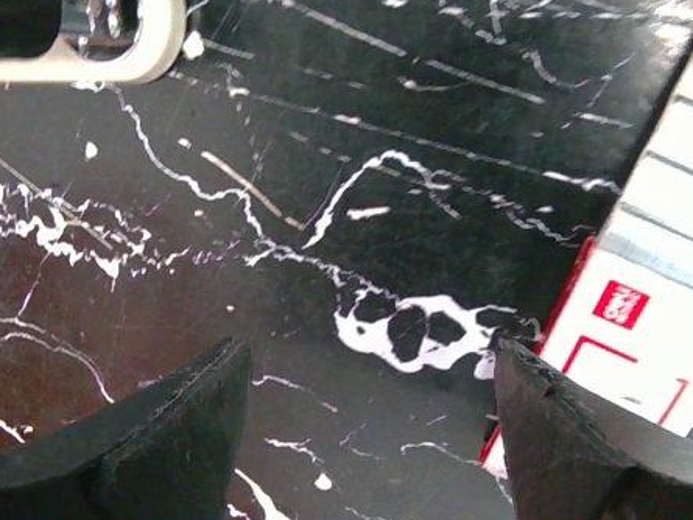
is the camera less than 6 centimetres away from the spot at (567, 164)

No.

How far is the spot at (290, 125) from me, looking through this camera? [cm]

16.3

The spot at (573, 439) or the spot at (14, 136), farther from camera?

spot at (14, 136)

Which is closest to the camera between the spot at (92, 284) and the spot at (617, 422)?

spot at (617, 422)

